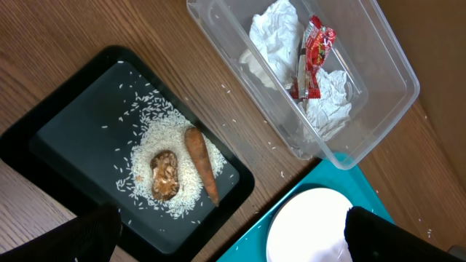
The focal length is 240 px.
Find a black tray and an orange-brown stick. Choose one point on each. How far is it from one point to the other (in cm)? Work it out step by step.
Black tray: pixel (57, 146), depth: about 29.8 cm
Orange-brown stick: pixel (194, 142), depth: about 32.2 cm
Gap in the image plane: about 17.2 cm
Depth gap = 32.2 - 29.8 = 2.4 cm
Distance = sqrt(gap in the image plane^2 + depth gap^2) = sqrt(17.2^2 + 2.4^2) = 17.4 cm
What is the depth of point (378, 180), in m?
0.470
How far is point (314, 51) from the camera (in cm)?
37.7
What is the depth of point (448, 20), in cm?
36.9
